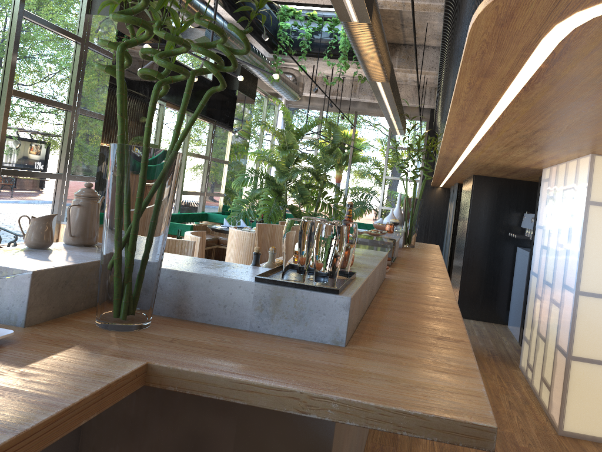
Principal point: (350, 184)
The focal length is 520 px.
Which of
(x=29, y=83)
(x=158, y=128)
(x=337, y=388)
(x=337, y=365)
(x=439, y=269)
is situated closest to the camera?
(x=337, y=388)

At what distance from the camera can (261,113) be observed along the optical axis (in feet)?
42.7

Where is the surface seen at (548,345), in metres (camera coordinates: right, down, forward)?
(1.62, 1.32, 4.28)

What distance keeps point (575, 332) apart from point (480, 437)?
2968 mm

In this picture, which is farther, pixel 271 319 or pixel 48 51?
pixel 48 51

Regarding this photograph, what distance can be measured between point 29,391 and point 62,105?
5.81 m

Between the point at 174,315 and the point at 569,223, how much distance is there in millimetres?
3338

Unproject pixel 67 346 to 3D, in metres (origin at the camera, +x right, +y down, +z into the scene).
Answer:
(-0.70, 0.40, 1.29)

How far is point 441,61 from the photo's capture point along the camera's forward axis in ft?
23.2

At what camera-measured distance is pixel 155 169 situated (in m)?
1.45

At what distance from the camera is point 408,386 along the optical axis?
131 cm

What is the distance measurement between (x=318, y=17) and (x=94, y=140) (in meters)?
4.87

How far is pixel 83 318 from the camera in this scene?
5.06 ft

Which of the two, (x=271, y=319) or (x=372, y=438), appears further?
(x=372, y=438)

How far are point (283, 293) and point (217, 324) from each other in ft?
0.77

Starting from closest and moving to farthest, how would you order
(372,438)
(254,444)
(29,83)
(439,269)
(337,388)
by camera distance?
1. (337,388)
2. (254,444)
3. (372,438)
4. (439,269)
5. (29,83)

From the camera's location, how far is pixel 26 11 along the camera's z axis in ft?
17.5

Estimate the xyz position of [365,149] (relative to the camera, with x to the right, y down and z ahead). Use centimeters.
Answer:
(41, -94, 1405)

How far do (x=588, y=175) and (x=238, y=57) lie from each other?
20.6ft

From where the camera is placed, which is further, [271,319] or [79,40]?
[79,40]

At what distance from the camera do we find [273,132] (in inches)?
408

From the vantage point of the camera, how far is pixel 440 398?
49.4 inches

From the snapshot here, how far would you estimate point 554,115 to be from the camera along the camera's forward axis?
2.57m
